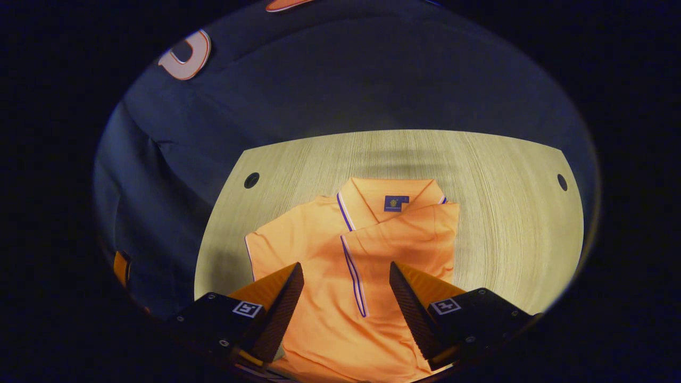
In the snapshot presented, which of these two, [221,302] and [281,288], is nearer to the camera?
[221,302]

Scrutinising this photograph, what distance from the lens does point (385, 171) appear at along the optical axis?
1.037 ft

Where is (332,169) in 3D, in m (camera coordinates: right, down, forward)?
(-0.018, -0.062, 0.354)

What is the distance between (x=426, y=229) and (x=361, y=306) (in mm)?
163

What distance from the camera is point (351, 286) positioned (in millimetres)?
217

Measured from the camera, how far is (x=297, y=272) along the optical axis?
0.424 ft

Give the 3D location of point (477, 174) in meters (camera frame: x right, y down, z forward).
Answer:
(0.266, -0.047, 0.252)

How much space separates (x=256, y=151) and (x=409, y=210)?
0.486 m

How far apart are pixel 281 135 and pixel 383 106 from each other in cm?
30.1

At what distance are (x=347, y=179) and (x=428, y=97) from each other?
24.9cm

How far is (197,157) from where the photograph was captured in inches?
18.65

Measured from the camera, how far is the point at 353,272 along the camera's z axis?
228mm

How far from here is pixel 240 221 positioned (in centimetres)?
35.7

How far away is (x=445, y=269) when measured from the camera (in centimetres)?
19.2

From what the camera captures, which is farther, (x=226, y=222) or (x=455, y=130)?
(x=226, y=222)

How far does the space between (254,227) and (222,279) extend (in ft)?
0.604

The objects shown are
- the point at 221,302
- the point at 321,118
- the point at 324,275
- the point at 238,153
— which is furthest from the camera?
the point at 238,153

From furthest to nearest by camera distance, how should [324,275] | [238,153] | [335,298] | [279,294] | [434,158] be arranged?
1. [238,153]
2. [434,158]
3. [324,275]
4. [335,298]
5. [279,294]

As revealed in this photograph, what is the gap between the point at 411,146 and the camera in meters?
0.331

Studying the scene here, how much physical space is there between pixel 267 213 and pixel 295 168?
134 millimetres

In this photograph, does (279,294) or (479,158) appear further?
(479,158)

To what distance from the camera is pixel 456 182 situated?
0.260m

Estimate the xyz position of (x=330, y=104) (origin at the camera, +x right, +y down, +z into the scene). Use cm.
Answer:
(-2.2, -21.9, 31.2)
